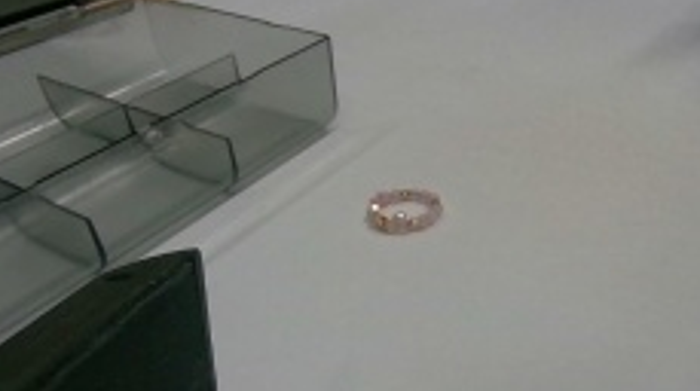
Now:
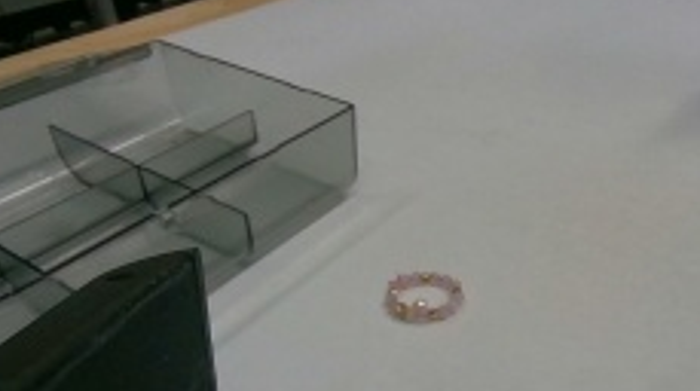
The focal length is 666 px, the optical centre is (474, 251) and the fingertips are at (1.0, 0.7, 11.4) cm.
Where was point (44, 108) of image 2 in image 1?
[32, 59]
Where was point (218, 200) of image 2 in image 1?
[201, 128]
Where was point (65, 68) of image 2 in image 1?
[50, 19]
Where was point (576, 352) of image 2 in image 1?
[552, 251]
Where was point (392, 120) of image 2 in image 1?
[371, 63]
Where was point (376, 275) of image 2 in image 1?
[358, 195]
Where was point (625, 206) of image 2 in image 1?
[600, 126]
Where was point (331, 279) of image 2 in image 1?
[314, 202]
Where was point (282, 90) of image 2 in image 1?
[259, 28]
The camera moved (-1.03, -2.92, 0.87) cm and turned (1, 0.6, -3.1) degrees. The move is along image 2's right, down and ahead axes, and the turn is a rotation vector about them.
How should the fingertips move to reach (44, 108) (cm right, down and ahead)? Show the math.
Match in image 1: (32, 59)
Lens distortion: small
Corrected for the turn = (32, 59) rotated by (-1, -0.6, 3.1) degrees = (35, 46)
Parallax in y = 46 - 108 = -62 px
Pixels from centre = 46 - 251 = -205 px
Depth = (focal length · move down - pixels from centre · move ahead) / parallax = (666 · (-2.92) - (-205) · 0.87) / (-62) = (-1944.72 - (-178.35)) / (-62) = -1766.37 / (-62) = 28.5 cm
Right of the camera ≈ -18.6 cm
Down from the camera ≈ -6.2 cm
Offset = (right, down, depth) - fingertips = (-18.6, -6.2, 28.5) - (1.0, 0.7, 11.4) = (-19.6, -6.9, 17.1) cm
Between the fingers? no
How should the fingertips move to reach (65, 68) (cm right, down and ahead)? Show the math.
Match in image 1: (50, 19)
Lens distortion: small
Corrected for the turn = (50, 19) rotated by (-1, -0.6, 3.1) degrees = (56, 8)
Parallax in y = 8 - 68 = -60 px
Pixels from centre = 8 - 251 = -243 px
Depth = (focal length · move down - pixels from centre · move ahead) / parallax = (666 · (-2.92) - (-243) · 0.87) / (-60) = (-1944.72 - (-211.41)) / (-60) = -1733.31 / (-60) = 28.9 cm
Right of the camera ≈ -18.0 cm
Down from the camera ≈ -8.0 cm
Offset = (right, down, depth) - fingertips = (-18.0, -8.0, 28.9) - (1.0, 0.7, 11.4) = (-19.0, -8.7, 17.5) cm
Between the fingers? no
